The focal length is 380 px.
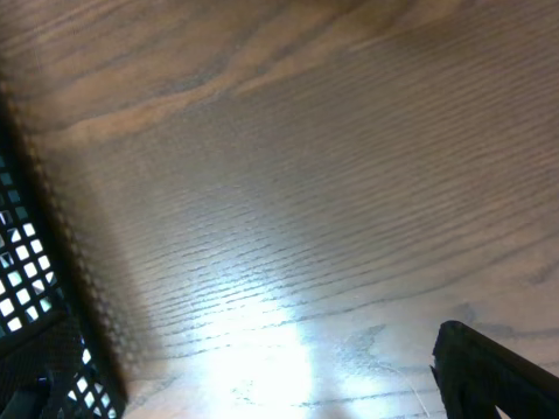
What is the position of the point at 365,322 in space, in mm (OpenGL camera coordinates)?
(60, -79, -270)

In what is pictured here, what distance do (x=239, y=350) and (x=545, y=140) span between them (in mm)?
245

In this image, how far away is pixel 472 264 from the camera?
25.8 cm

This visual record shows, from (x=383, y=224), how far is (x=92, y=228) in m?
0.205

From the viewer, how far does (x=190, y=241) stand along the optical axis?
265mm

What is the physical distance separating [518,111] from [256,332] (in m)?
0.223

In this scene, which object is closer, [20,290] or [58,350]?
[58,350]

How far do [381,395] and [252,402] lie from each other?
96 mm

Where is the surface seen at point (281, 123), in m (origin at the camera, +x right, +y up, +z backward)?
(0.001, 0.056, -0.246)

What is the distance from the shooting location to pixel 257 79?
24.1cm

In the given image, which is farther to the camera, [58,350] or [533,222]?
[533,222]

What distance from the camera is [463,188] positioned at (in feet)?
0.814

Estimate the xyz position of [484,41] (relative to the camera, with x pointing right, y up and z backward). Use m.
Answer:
(0.121, 0.099, -0.230)

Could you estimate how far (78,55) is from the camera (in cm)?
24.3

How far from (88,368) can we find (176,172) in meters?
0.155

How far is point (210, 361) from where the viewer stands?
284 mm

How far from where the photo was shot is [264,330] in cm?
27.6

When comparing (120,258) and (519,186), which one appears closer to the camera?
(519,186)

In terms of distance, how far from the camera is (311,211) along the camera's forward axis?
256mm

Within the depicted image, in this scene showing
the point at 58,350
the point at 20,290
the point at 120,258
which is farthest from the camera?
the point at 120,258

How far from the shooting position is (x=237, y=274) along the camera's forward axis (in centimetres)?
26.8

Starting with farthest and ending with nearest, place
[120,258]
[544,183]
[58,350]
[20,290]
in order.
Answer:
[120,258], [544,183], [20,290], [58,350]

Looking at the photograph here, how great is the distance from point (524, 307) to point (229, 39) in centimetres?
26.2
